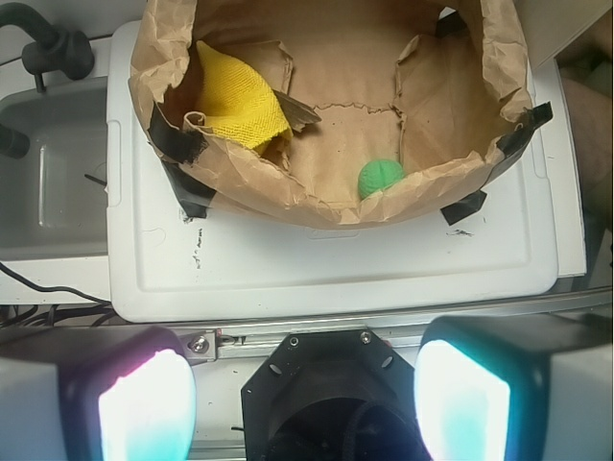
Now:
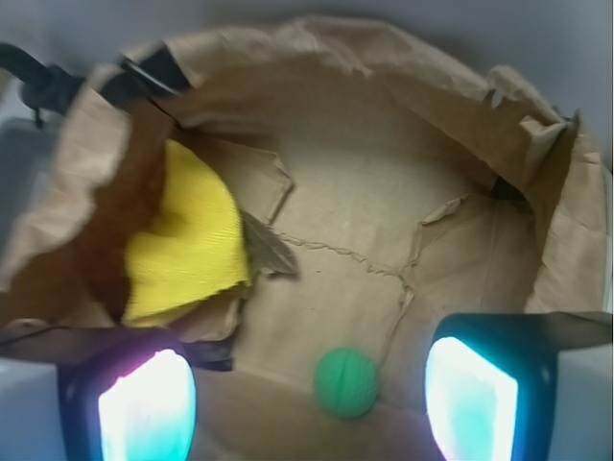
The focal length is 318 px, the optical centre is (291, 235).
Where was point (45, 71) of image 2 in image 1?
[53, 28]
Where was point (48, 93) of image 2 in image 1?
[56, 49]
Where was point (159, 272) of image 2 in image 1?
[231, 127]
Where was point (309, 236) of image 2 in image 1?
[318, 100]
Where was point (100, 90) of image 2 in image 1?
out of view
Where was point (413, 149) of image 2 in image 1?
[374, 18]
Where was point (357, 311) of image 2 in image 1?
[370, 142]
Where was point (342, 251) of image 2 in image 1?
[346, 104]
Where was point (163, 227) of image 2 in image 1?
[211, 110]
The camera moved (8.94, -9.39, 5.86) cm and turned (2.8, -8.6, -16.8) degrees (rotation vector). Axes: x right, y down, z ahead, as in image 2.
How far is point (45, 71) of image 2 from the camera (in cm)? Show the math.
In image 1: (53, 28)
Lens distortion: too large to triangulate
Depth ≈ 24.8 cm
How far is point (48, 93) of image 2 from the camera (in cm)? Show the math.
In image 1: (56, 49)
Lens distortion: too large to triangulate
Depth ≈ 25.7 cm
